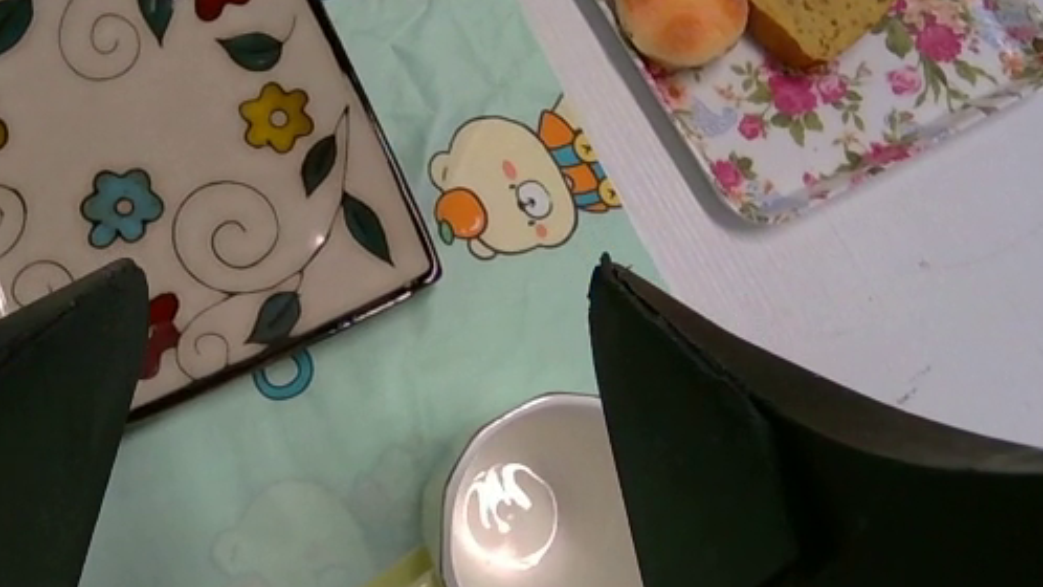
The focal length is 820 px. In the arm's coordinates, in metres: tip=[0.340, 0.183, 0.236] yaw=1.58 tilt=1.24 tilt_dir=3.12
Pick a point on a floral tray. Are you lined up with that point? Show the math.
Floral tray: at (147, 99)
Going straight down, the gripper lands at: (340, 401)
Error right in the picture: about -0.095 m
Error up in the picture: about 0.134 m
Picture right, in the arm's axes = (cos(yaw), sin(yaw)) = (cos(1.58), sin(1.58)) = (-0.009, 1.000)
Picture up, in the arm's axes = (-sin(yaw), cos(yaw)) = (-1.000, -0.009)
Move = error right * picture right + error up * picture up = -0.095 * (-0.009, 1.000) + 0.134 * (-1.000, -0.009) = (-0.133, -0.096) m
Goal = tip + move = (0.340, 0.183) + (-0.133, -0.096) = (0.207, 0.087) m
Length of the move = sqrt((-0.133)^2 + (-0.096)^2) = 0.164 m
Lined up (within 0.02 m)? 0.164 >= 0.02, so no
